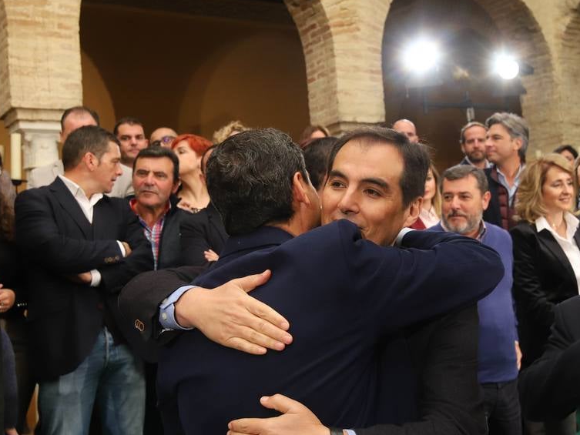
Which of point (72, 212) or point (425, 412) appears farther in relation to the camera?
point (72, 212)

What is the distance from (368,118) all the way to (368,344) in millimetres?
7202

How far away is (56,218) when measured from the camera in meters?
3.52

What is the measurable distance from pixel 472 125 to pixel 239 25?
7.45 meters

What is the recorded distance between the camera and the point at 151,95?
37.8 ft

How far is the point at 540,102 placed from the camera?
393 inches

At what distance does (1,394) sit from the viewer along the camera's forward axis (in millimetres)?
2390

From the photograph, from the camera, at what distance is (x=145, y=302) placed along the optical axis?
1680 millimetres

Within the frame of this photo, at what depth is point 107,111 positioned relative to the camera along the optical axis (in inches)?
439

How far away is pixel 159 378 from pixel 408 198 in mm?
671

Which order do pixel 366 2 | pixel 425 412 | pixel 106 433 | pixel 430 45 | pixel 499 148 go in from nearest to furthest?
pixel 425 412, pixel 106 433, pixel 499 148, pixel 366 2, pixel 430 45

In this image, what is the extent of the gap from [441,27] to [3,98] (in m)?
8.87

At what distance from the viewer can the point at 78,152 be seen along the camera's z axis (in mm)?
3649

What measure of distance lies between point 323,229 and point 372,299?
16 centimetres

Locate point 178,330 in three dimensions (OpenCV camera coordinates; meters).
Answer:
(-0.23, 0.23, 1.54)

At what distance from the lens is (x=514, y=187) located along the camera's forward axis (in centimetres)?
532

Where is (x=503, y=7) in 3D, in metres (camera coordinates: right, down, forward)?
(2.85, -2.81, 9.89)

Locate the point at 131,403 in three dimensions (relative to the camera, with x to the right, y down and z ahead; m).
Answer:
(-0.72, 0.85, 3.49)

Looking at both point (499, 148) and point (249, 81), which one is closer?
point (499, 148)

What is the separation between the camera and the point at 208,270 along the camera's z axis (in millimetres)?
1664

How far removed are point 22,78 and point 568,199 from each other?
189 inches

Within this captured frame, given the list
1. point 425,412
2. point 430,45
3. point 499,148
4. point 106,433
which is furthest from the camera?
point 430,45

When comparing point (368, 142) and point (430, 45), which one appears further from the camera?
point (430, 45)
